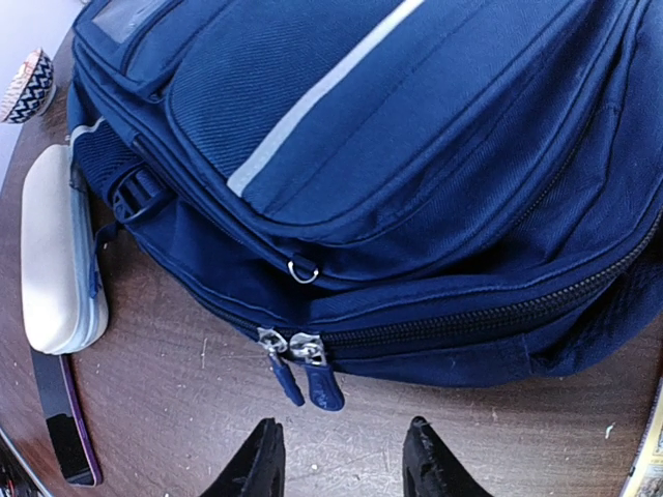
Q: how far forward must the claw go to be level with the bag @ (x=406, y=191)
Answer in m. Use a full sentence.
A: For the fingertips to be even with the bag @ (x=406, y=191), the arm must advance 0.054 meters.
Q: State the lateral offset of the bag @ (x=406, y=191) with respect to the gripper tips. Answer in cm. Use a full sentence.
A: Seen from the wrist camera, the bag @ (x=406, y=191) is offset from the fingertips by 2.2 centimeters to the right.
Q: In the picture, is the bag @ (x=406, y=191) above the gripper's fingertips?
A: Yes.
